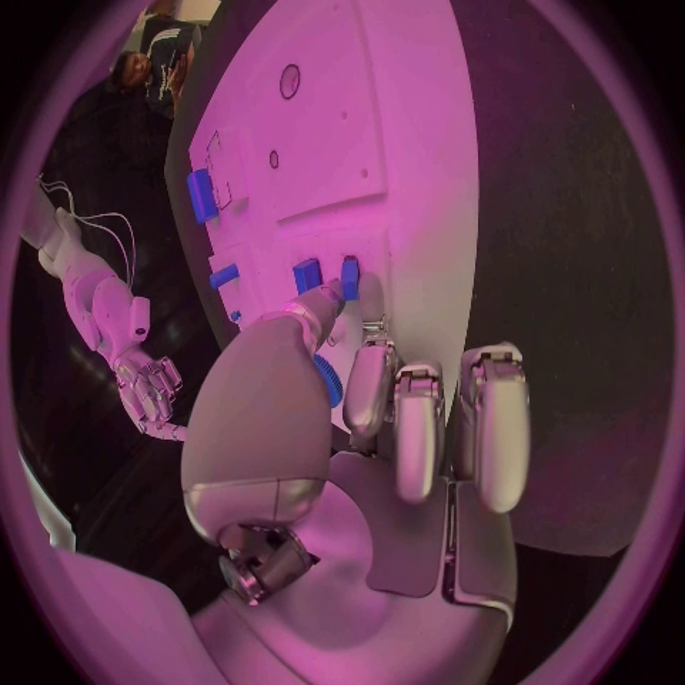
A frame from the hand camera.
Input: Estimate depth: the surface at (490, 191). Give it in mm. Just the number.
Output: 70
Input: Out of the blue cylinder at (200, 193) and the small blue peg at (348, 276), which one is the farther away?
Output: blue cylinder
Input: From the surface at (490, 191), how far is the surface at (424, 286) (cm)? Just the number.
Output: 6.0
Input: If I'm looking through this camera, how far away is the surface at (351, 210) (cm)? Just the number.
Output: 11.9
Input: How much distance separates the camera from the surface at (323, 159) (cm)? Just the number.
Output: 10.4
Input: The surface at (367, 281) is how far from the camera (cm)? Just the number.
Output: 12.4
